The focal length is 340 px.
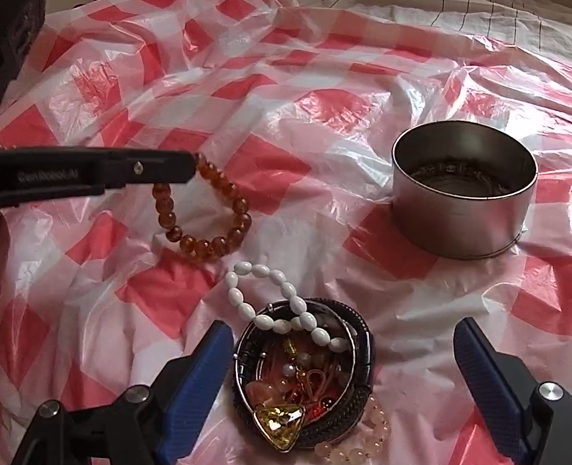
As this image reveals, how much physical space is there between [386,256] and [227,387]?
11.8cm

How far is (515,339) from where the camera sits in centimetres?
14.2

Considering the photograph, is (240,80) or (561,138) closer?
(561,138)

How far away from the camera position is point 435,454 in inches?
4.67

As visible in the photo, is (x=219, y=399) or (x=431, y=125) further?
(x=431, y=125)

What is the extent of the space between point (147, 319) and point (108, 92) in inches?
11.69

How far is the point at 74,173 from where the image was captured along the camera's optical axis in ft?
0.335

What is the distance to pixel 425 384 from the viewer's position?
14.0cm

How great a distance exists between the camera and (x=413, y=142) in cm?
22.7

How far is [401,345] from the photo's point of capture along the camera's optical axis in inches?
6.29

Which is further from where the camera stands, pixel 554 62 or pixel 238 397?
pixel 554 62

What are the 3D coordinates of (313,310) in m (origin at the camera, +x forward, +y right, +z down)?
(0.172, 0.014, 0.040)

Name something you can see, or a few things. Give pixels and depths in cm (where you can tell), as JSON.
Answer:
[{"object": "white bead bracelet", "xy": [276, 299]}, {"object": "yellow gem pendant", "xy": [279, 425], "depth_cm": 12.2}, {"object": "round metal tin", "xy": [462, 212], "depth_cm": 16.8}]

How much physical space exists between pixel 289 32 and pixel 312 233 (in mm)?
457

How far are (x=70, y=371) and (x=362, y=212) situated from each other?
21.0 centimetres

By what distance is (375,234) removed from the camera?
21.1 centimetres

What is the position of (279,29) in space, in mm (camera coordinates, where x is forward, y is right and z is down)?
(521, -24, -354)

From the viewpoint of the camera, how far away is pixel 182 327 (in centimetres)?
18.5
